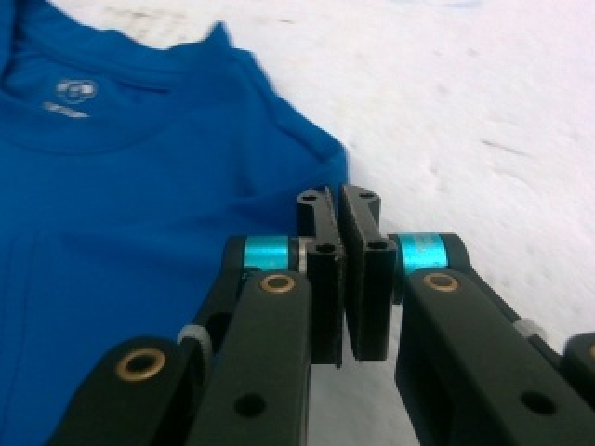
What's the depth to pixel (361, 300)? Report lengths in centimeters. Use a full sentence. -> From where the picture was taken, pixel (361, 300) is about 8.4 centimeters away.
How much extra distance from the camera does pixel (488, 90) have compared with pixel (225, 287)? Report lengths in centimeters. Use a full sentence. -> Compared with pixel (225, 287), pixel (488, 90) is farther from the lens by 6.3 centimeters.
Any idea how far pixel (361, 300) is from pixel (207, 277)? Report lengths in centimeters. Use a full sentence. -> Pixel (361, 300) and pixel (207, 277) are 5.4 centimeters apart.
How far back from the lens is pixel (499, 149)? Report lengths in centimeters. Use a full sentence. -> Looking through the camera, pixel (499, 149) is about 13.0 centimeters away.
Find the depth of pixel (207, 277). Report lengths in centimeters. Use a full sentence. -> From the lens, pixel (207, 277) is about 12.0 centimeters away.
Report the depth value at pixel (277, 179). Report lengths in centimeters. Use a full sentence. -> Measured from the camera, pixel (277, 179) is 12.9 centimeters away.
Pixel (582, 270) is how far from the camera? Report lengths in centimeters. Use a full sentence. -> Pixel (582, 270) appears at a camera distance of 10.8 centimeters.
